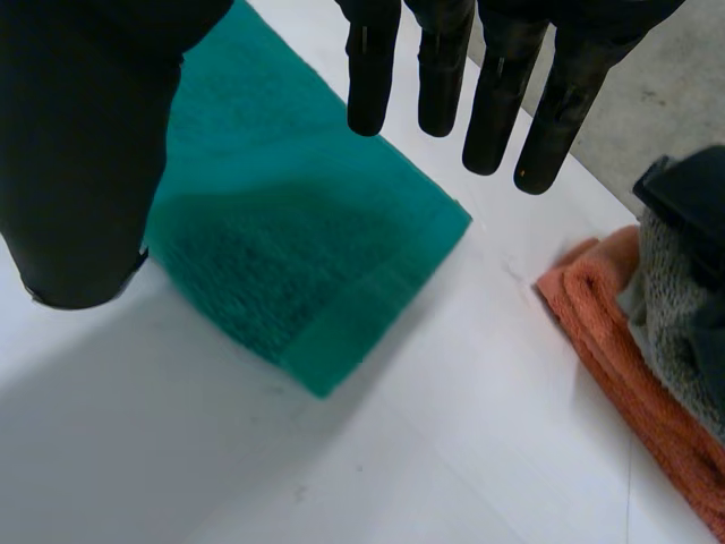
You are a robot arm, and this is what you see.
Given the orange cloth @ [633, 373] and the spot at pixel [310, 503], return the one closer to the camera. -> spot at pixel [310, 503]
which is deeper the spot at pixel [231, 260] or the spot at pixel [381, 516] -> spot at pixel [231, 260]
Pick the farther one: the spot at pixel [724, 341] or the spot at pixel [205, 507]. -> spot at pixel [724, 341]
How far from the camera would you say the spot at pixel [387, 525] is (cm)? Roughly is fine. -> 15
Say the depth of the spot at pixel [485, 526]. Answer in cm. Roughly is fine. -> 17
